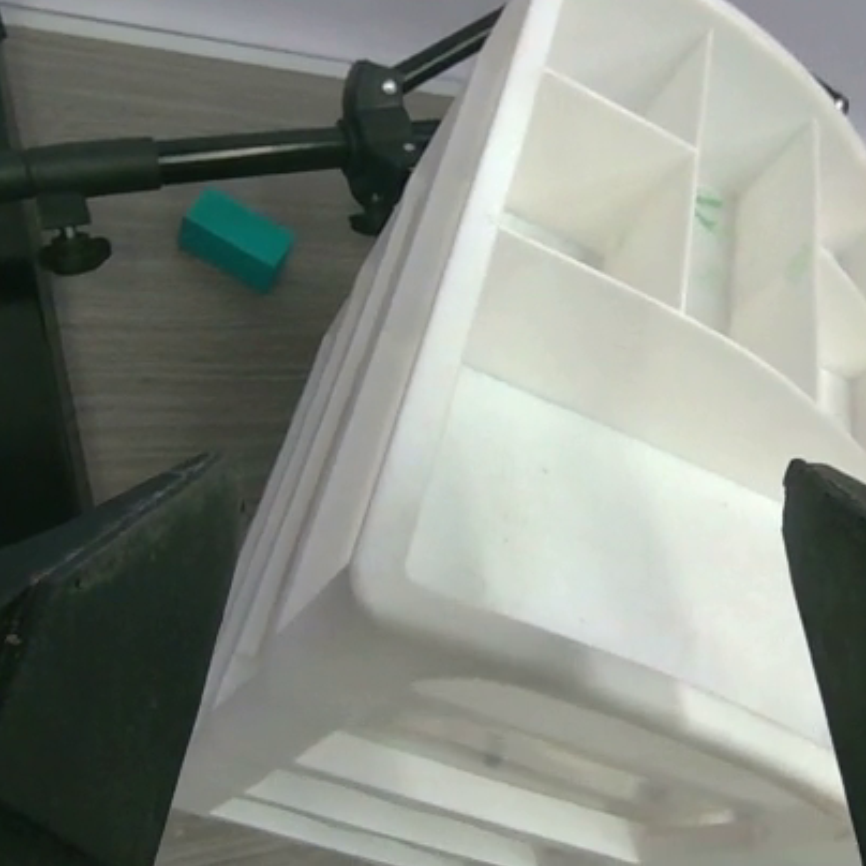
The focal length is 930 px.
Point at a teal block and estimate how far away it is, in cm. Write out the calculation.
Position in the image: (232, 234)
Endpoints: (188, 214), (282, 265)
Apparent size = sqrt((282 - 188)**2 + (265 - 214)**2) = 107 px
Physical size ~ 5.1 cm
Distance = focal length * physical size / apparent size = 930 * 5.1 / 107 = 44.3 cm
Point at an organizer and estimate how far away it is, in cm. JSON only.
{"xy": [515, 699], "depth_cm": 17.6}
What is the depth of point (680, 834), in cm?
26.1
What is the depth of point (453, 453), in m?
0.24
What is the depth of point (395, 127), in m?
0.40
